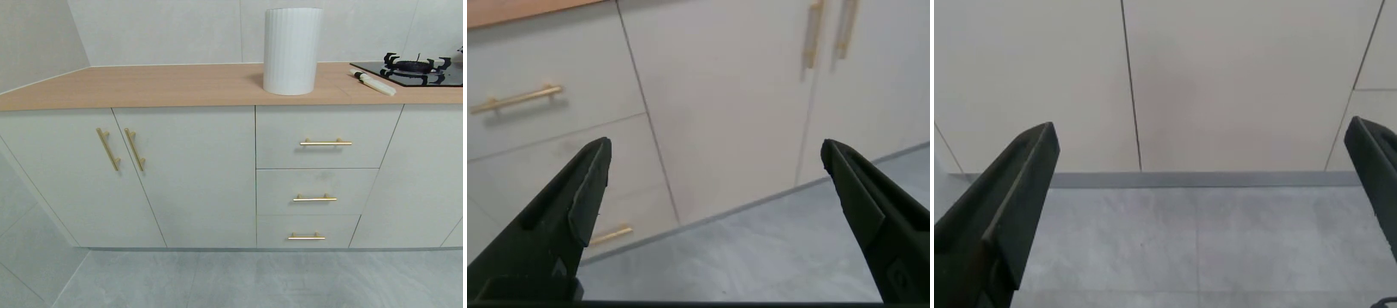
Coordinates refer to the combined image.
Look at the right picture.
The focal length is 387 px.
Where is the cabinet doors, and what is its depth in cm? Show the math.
Position in the image: (1248, 38)
Edge pixels: (1129, 51), (1365, 51)
Size in pixels = 1365 - 1129 = 236 px
Actual size: about 41.7 cm
Distance = focal length * actual size / size in pixels = 387 * 41.7 / 236 = 68.4 cm
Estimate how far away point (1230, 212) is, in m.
0.962
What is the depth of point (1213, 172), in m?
0.903
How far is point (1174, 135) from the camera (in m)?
0.817
